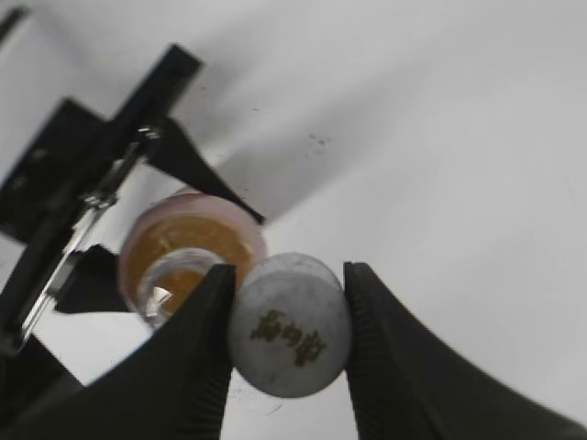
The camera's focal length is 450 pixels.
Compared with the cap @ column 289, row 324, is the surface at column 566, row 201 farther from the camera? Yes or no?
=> Yes
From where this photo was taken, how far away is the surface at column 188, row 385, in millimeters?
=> Around 69 millimeters
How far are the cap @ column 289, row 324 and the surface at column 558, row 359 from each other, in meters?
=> Around 0.406 meters
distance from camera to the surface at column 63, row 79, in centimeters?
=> Around 33.1 centimeters
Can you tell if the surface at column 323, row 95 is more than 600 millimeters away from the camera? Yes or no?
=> No
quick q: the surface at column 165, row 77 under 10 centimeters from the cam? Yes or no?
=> No
